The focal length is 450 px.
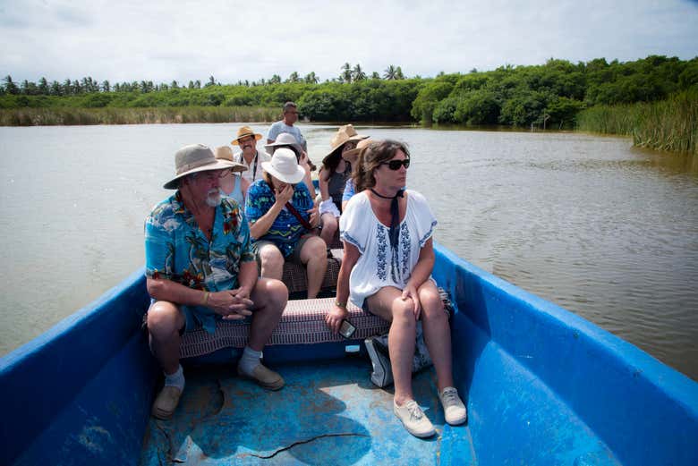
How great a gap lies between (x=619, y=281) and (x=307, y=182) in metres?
3.77

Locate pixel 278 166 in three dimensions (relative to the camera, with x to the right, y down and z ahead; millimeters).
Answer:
(-467, -441, 2969)

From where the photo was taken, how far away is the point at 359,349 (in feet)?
8.00

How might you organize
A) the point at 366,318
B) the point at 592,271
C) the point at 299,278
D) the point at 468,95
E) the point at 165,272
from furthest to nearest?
the point at 468,95, the point at 592,271, the point at 299,278, the point at 366,318, the point at 165,272

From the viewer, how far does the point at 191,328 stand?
215 cm

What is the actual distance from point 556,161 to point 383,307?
15.5 m

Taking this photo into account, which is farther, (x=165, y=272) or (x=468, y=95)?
(x=468, y=95)

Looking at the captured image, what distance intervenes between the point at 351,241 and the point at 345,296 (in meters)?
0.30

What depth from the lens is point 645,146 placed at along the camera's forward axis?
647 inches

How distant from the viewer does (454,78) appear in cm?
7575

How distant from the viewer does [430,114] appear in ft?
201

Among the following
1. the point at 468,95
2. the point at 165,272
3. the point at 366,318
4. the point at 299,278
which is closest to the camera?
the point at 165,272

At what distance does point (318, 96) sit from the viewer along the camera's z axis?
222 feet

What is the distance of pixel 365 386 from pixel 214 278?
949 millimetres

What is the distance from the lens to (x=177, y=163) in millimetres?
2023

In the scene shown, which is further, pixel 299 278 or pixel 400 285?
pixel 299 278

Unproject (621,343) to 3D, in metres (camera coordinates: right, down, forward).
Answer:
(0.84, 0.34, 1.38)

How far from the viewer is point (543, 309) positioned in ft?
5.52

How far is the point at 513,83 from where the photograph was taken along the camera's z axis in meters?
55.0

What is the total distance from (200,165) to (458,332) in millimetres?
1532

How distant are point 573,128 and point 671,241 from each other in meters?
39.1

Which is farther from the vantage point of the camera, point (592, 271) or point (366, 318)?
point (592, 271)

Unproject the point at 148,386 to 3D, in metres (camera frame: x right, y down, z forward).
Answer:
(-0.94, 0.72, 2.10)
